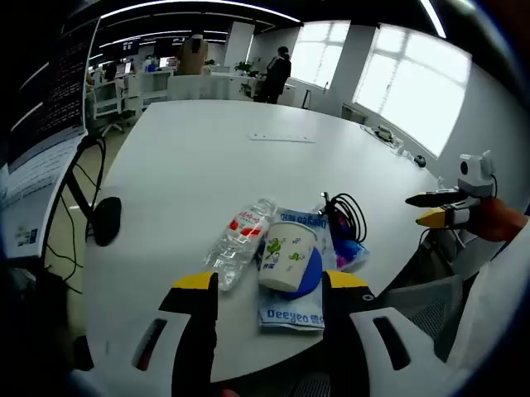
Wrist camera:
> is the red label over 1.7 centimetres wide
Yep.
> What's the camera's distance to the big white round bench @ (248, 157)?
47.3 centimetres.
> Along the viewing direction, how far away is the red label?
23.0 centimetres.
